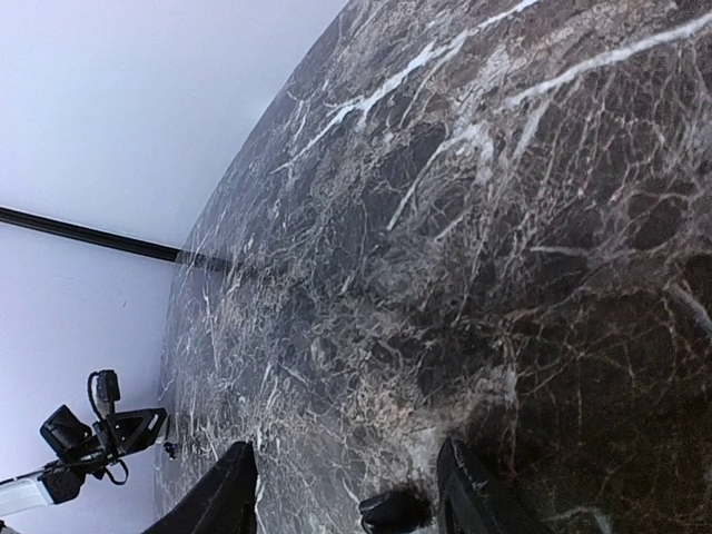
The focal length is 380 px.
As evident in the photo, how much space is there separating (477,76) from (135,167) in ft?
1.973

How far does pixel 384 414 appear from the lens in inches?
5.10

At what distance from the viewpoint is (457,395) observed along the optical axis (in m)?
0.104

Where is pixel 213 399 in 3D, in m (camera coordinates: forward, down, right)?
(0.335, 0.126, -0.126)

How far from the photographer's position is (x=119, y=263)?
0.866m

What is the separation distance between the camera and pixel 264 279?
0.879ft

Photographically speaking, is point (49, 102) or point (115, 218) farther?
point (115, 218)

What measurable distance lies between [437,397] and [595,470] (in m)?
0.054

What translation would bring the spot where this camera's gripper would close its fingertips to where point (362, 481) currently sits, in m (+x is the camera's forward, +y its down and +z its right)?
(0.037, 0.030, 0.006)

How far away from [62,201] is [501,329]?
0.901 m

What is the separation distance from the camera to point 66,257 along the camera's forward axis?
788 millimetres

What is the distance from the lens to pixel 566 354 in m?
0.078

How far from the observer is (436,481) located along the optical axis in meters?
0.101

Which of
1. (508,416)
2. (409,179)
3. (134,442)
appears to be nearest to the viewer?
(508,416)

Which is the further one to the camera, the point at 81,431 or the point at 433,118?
the point at 81,431

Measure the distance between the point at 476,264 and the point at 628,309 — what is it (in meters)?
0.049

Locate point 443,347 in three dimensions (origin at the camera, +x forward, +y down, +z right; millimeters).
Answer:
(114, 25, 30)

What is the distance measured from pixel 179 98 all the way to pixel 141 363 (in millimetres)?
683

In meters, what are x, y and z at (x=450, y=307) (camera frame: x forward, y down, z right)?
(0.115, 0.012, 0.032)

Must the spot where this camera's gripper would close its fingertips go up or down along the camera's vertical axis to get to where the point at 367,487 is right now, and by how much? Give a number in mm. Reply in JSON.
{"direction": "down", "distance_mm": 30}

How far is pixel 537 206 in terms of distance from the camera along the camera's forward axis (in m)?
0.094

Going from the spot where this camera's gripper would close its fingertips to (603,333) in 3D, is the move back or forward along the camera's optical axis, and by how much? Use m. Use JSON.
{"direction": "back", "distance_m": 0.022}

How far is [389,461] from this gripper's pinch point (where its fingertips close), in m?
0.035

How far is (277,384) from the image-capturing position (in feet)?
0.700

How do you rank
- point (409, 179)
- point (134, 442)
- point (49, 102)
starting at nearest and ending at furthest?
point (409, 179)
point (49, 102)
point (134, 442)

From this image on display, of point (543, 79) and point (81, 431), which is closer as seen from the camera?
point (543, 79)

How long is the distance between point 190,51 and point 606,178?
408mm
